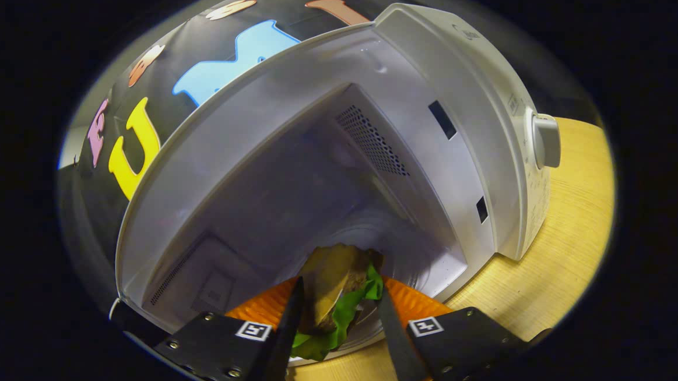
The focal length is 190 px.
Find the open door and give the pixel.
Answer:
(134,325)

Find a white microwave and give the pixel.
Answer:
(483, 95)

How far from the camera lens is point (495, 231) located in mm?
112

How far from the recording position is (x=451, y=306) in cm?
12.4

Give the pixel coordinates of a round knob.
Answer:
(545, 138)

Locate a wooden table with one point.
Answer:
(547, 258)

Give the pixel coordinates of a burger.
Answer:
[332, 271]

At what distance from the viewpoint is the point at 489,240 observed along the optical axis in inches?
4.61

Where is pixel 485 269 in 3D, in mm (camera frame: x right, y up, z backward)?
(144, -85, -130)

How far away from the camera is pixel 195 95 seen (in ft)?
1.064

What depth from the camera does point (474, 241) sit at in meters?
0.111

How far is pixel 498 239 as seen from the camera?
0.378 ft

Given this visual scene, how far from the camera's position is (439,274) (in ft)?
0.413

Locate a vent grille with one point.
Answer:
(372,138)

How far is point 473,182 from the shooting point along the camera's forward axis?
0.095 metres

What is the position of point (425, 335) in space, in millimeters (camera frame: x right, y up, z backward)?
(36, -65, -48)
